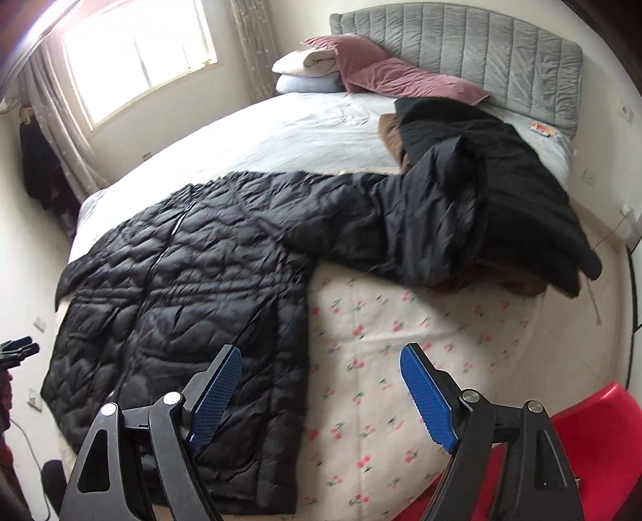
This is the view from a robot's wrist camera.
**please estimate depth for the spot at [315, 364]
(in m)**
0.272 metres from the camera.

**the depth at the spot at [153, 286] in m?**
I'd estimate 0.344 metres.

**How far is the spot at [446, 382] located from the spot at [141, 334] in m?**
Around 0.367 metres, point to point.

**Can you tell if the spot at [480, 407] is closer to the camera than the spot at [311, 230]? Answer yes or no.**
yes

